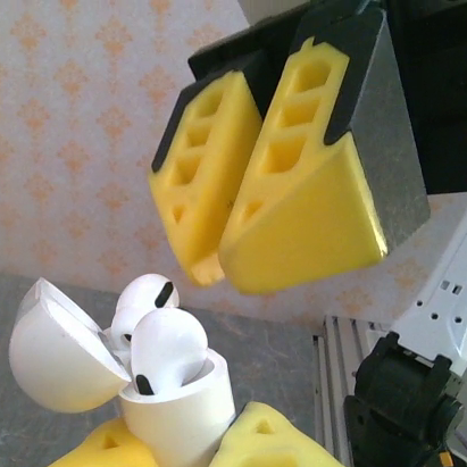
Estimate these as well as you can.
Q: Width across the earbud at (168,338), please. (in mm)
A: It measures about 14 millimeters.
Q: In this picture, how far from the camera is the earbud at (168,338)? (in mm)
A: That's 82 millimeters.
